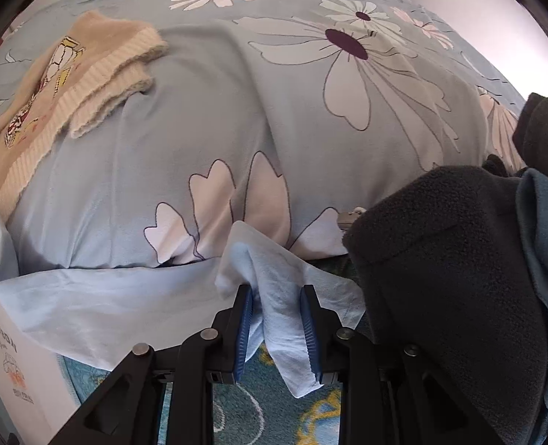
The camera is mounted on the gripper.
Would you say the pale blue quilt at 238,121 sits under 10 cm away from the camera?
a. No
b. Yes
a.
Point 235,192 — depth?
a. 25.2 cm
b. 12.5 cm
b.
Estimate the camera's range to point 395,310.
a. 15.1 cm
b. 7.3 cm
b.
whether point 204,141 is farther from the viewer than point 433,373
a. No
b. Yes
b.
